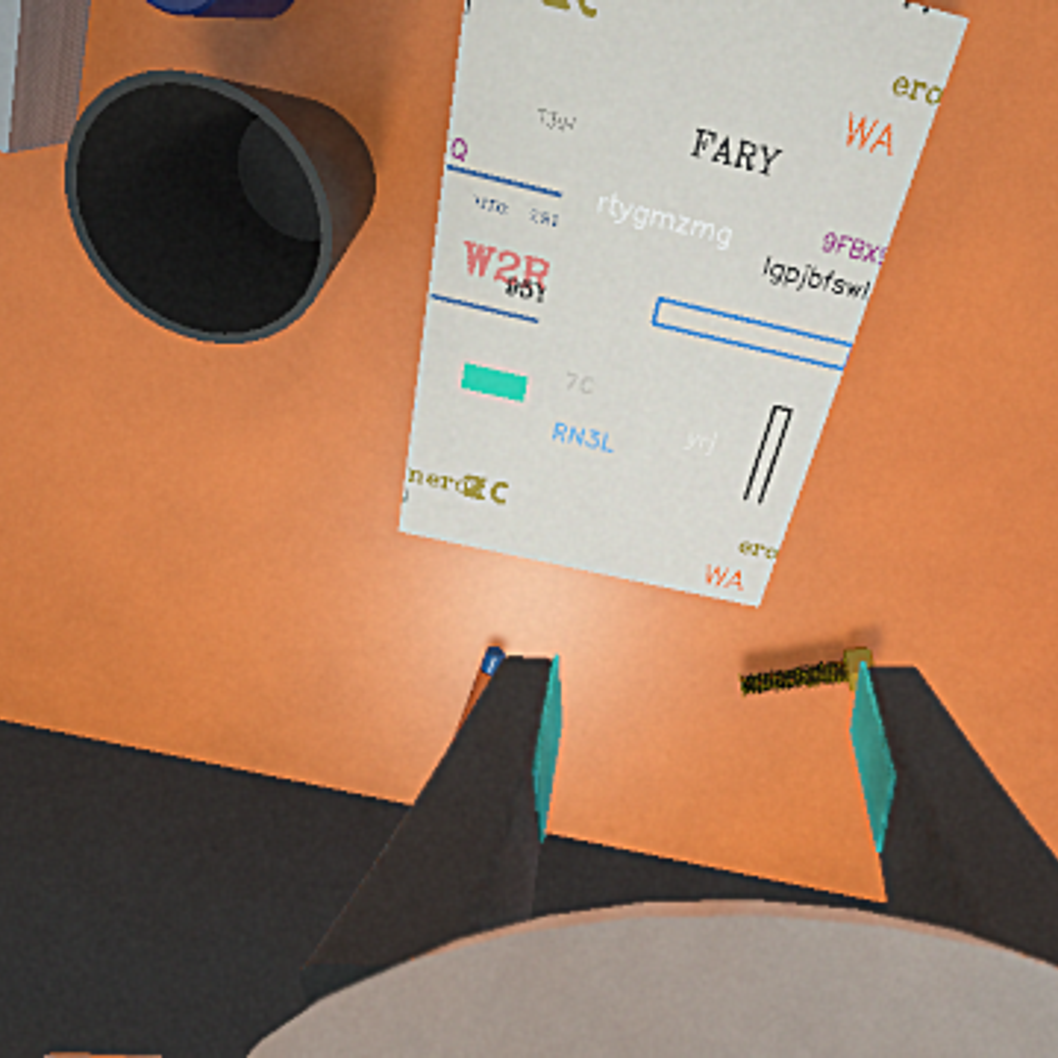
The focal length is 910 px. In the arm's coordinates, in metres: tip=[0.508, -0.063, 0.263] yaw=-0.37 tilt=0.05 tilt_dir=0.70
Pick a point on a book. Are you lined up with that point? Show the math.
Book: pixel (656, 271)
Spot straight below the gripper: (675, 282)
Error right in the picture ~ -0.007 m
Error up in the picture ~ 0.004 m
Picture right, in the arm's axes = (cos(yaw), sin(yaw)) = (cos(-0.37), sin(-0.37)) = (0.932, -0.362)
Picture up, in the arm's axes = (-sin(yaw), cos(yaw)) = (0.362, 0.932)
Move = error right * picture right + error up * picture up = -0.007 * (0.932, -0.362) + 0.004 * (0.362, 0.932) = (-0.005, 0.006) m
Target = tip + move = (0.508, -0.063) + (-0.005, 0.006) = (0.503, -0.057) m
Length of the move = sqrt((-0.005)**2 + 0.006**2) = 0.008 m
Lined up (within 0.02 m)? 0.008 < 0.02, so yes
